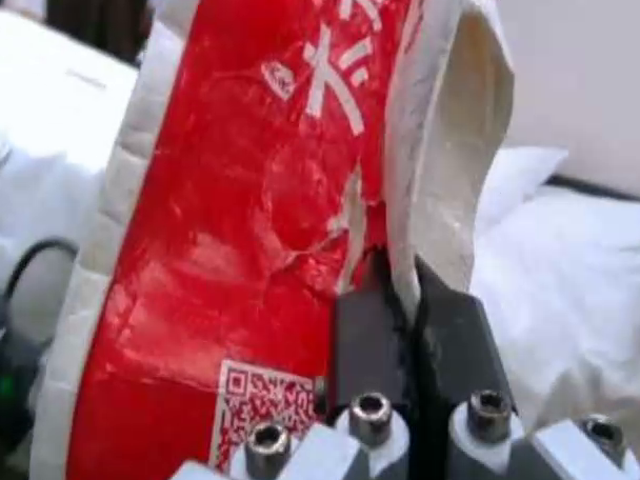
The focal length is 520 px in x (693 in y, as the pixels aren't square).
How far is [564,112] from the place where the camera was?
1743 millimetres

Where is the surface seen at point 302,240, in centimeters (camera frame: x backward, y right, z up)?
(-13.2, -0.4, 0.0)

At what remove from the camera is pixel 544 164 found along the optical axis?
1.685 metres

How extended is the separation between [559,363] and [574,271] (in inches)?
16.49

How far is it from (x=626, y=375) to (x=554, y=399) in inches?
12.88

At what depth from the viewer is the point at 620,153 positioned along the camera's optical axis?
1508 mm

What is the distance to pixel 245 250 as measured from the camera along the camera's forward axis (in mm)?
130

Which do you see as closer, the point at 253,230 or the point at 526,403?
the point at 253,230

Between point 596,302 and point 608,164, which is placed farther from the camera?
point 608,164

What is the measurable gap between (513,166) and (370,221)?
5.633ft

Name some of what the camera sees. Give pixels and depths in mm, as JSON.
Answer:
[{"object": "red wrapper", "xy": [255, 199], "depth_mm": 131}]

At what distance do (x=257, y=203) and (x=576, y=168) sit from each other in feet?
5.669

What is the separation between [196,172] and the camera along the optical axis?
0.422 feet

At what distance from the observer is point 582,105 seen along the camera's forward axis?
1.671 meters

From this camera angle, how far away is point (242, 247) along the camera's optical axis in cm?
13.0

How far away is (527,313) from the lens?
2.823ft

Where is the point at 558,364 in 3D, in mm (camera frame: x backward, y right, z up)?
(-785, 380, -149)

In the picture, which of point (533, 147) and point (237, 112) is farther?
point (533, 147)
